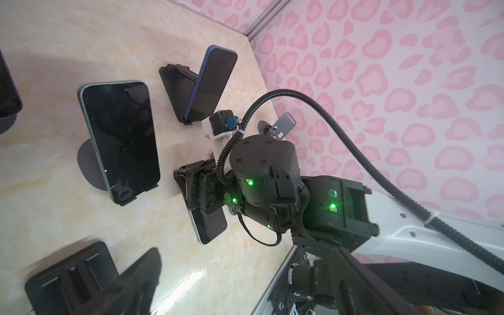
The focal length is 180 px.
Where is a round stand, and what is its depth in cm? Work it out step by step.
Pixel: (87, 166)
Edge pixels: (82, 144), (96, 188)
Span in pixels = sqrt((96 - 82)^2 + (188 - 144)^2) = 46 px
Physical span ≈ 6.1 cm
Distance = focal length * physical span / span in pixels = 180 * 6.1 / 46 = 23.9 cm
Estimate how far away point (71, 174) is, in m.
0.232
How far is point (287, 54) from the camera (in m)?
0.677
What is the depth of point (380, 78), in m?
0.536
